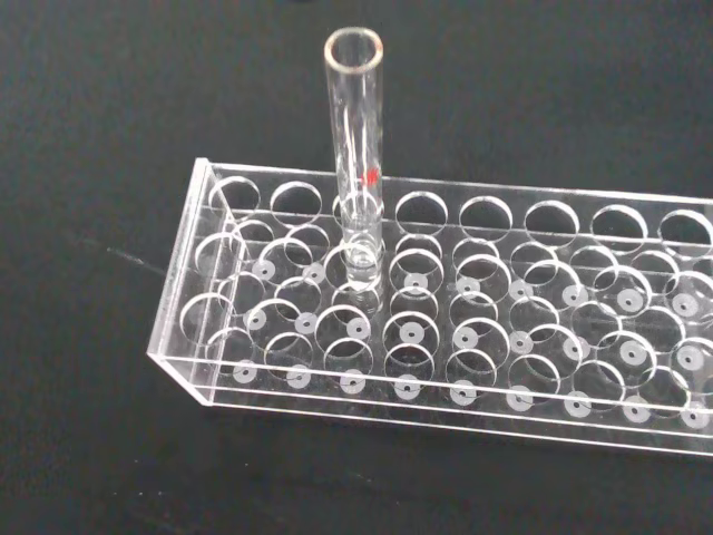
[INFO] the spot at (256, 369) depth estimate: 29.6 centimetres
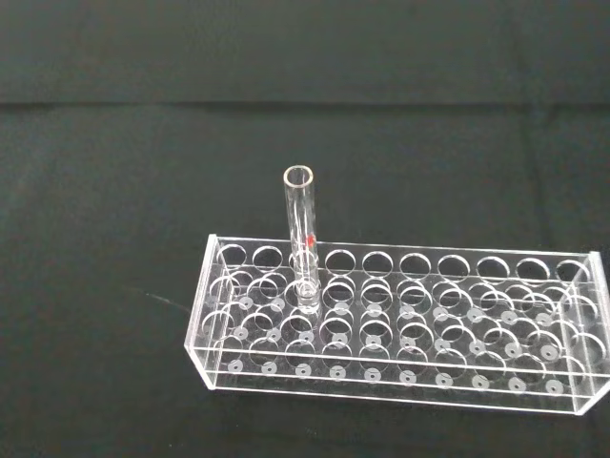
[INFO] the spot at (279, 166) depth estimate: 52.0 centimetres
